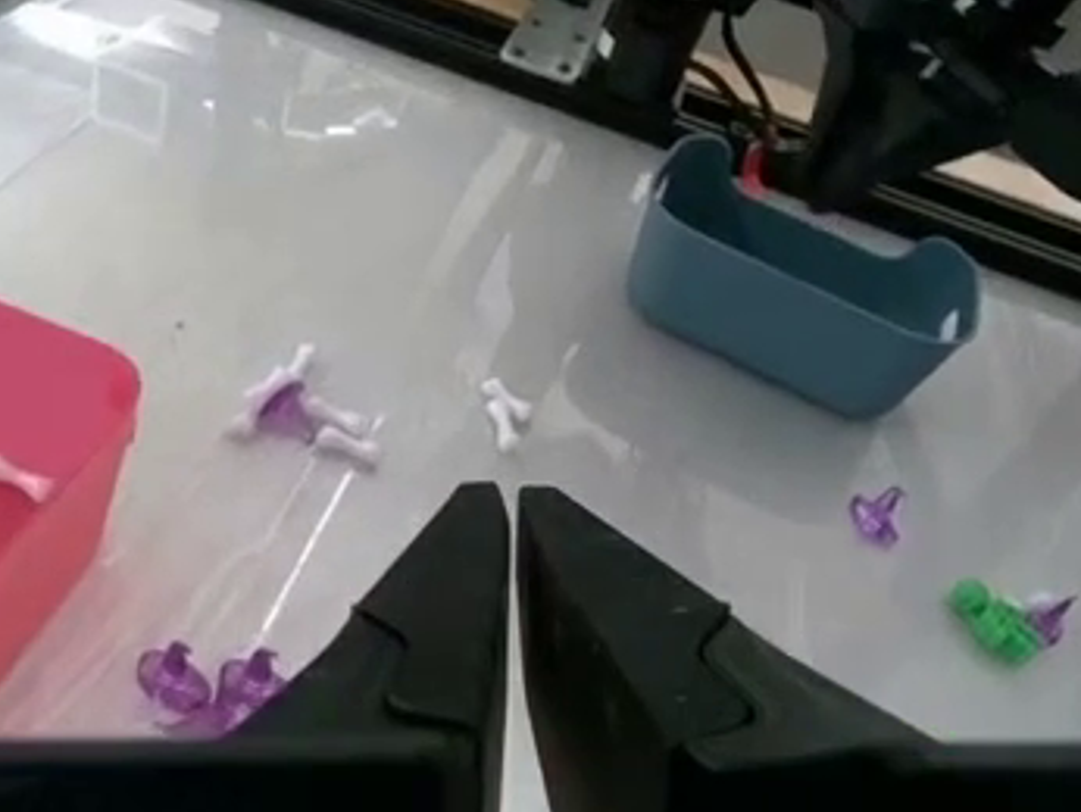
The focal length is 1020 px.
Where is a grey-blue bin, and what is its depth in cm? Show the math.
Location: (826, 313)
Edge pixels: (644, 215), (952, 354)
Apparent span = sqrt((952 - 644)^2 + (354 - 215)^2) = 338 px
Actual span ≈ 14.3 cm
Distance = focal length * actual span / apparent span = 1020 * 14.3 / 338 = 43.2 cm
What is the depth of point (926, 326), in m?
0.480
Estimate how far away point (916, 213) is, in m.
0.611
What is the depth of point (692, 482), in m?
0.412
